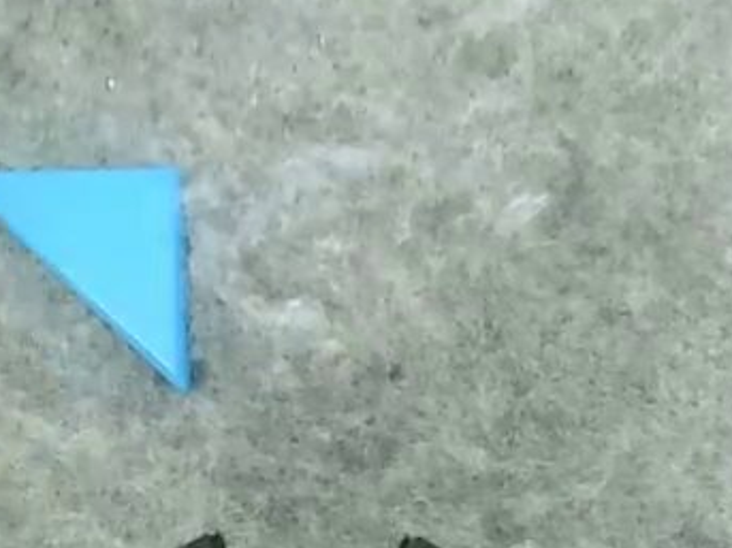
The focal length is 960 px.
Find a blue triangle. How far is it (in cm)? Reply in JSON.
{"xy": [103, 227], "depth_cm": 14.6}
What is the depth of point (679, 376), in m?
0.172
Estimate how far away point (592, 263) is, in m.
0.169
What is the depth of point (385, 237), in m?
0.162
